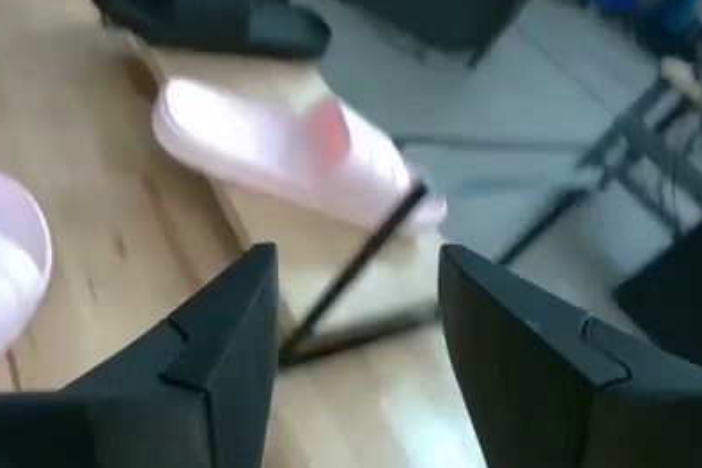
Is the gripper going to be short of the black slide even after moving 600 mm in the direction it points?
Nope
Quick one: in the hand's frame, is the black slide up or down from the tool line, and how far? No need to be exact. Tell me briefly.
Roughly 16 mm up.
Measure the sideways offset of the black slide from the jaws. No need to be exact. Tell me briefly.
Roughly 128 mm to the left.
